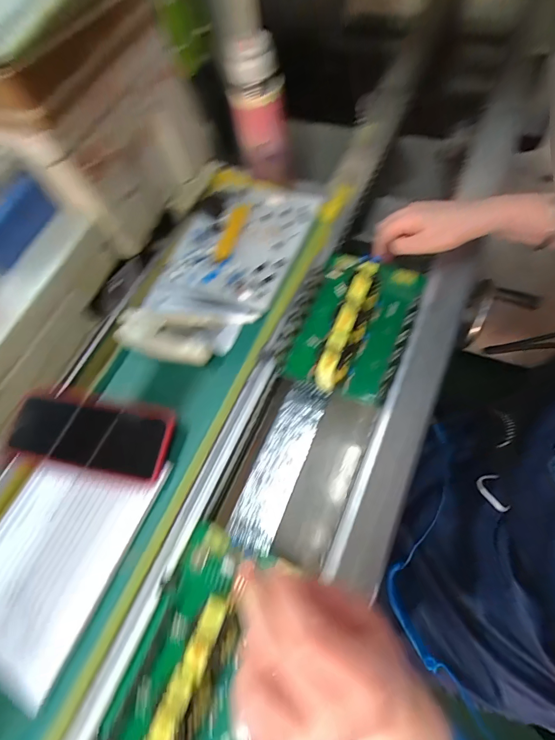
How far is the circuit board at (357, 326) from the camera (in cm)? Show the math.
Edge pixels: (381, 263), (328, 394)
True size ≈ 15.8 cm
Apparent size = √((381 − 328)² + (394 − 263)²) = 141 px
Focal length ≈ 360 px
Depth = focal length × true size / apparent size = 360 × 15.8 / 141 = 40.3 cm
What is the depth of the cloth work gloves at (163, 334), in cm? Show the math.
Edge pixels: (117, 322), (213, 355)
True size ≈ 11.8 cm
Apparent size = √((213 − 117)² + (355 − 322)²) = 102 px
Depth = focal length × true size / apparent size = 360 × 11.8 / 102 = 41.6 cm
